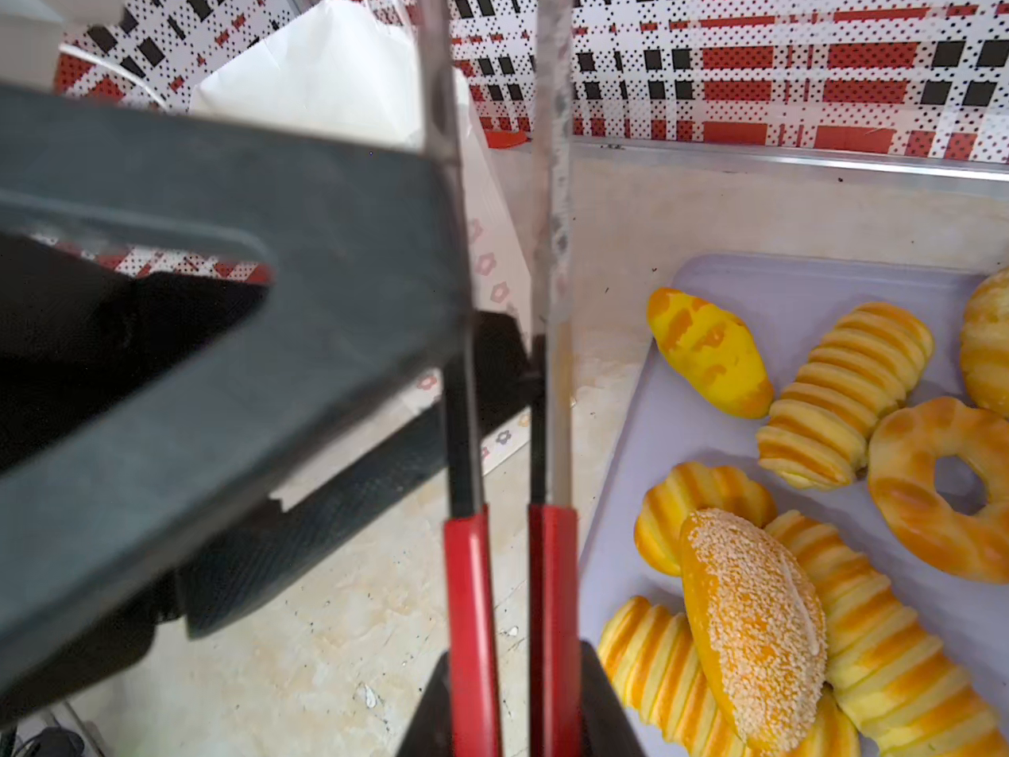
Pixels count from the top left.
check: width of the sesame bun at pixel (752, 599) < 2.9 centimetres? no
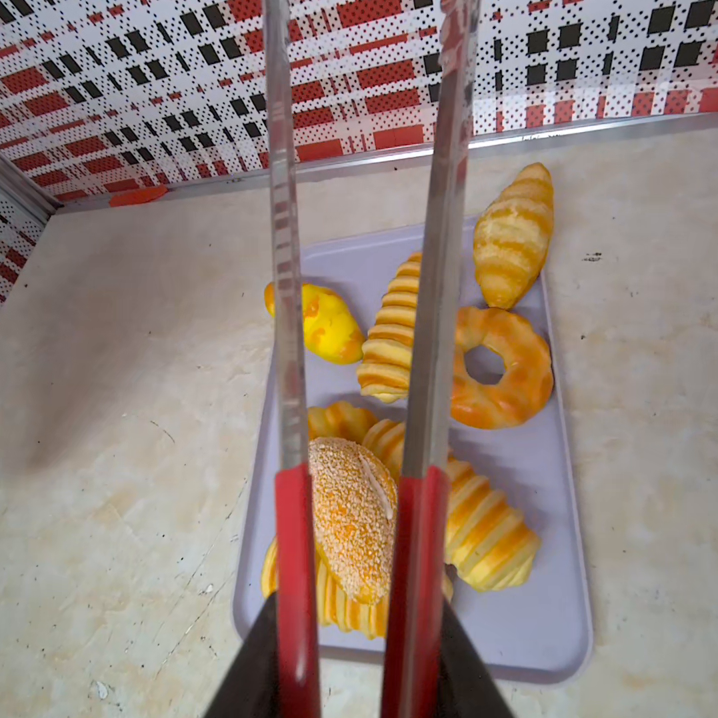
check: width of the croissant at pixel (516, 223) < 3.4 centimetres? no
